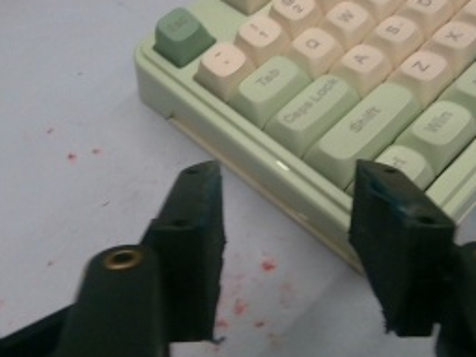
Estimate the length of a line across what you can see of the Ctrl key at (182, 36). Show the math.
Physical size ≈ 1.9 cm
Opposite edges: (164, 55), (198, 20)
Size in pixels = sqrt((198 - 164)^2 + (55 - 20)^2) = 49 px
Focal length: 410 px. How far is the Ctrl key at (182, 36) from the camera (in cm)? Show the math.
Distance from the camera = focal length * physical size / size in pixels = 410 * 1.9 / 49 = 15.9 cm
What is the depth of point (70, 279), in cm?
15.6
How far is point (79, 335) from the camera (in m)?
0.060
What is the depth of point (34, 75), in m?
0.221
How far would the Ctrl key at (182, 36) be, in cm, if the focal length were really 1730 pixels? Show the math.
Distance from the camera = focal length * physical size / size in pixels = 1730 * 1.9 / 49 = 67.1 cm
